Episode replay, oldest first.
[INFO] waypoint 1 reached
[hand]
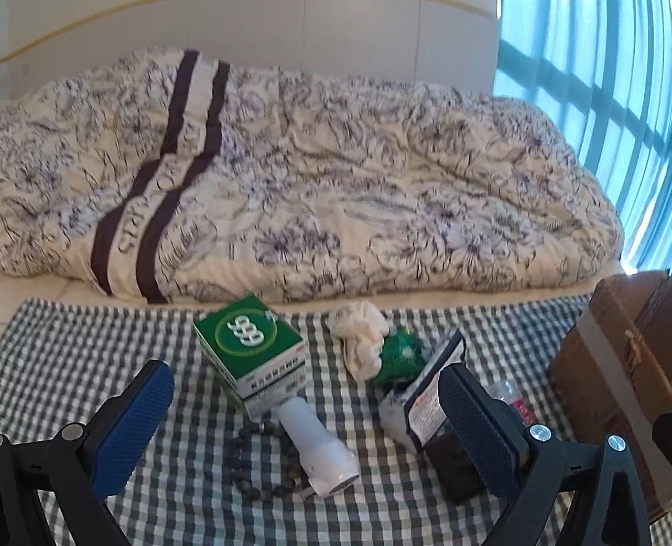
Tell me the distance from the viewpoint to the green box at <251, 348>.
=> 279 mm.
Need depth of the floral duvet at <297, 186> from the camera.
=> 571 mm.
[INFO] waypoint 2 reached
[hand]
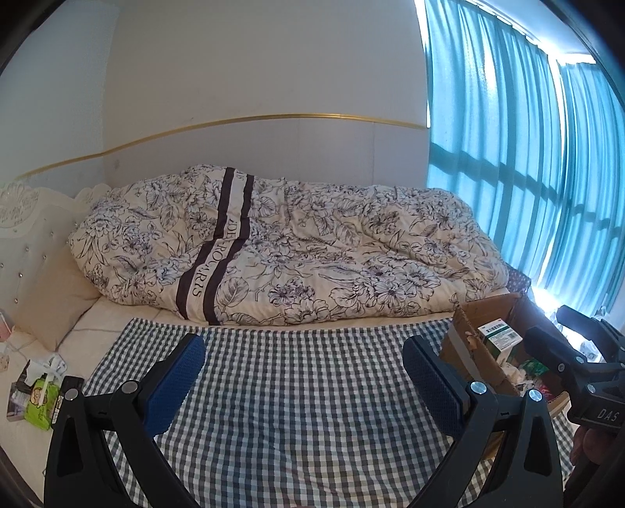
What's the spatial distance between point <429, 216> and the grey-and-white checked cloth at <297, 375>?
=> 673 mm.
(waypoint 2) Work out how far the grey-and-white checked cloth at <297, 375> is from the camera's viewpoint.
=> 448 mm.
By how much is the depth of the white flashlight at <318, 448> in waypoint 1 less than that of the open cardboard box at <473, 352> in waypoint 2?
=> 62 mm.
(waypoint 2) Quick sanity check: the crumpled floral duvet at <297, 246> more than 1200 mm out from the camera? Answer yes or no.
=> No.
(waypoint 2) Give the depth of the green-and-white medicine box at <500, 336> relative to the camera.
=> 316 mm.
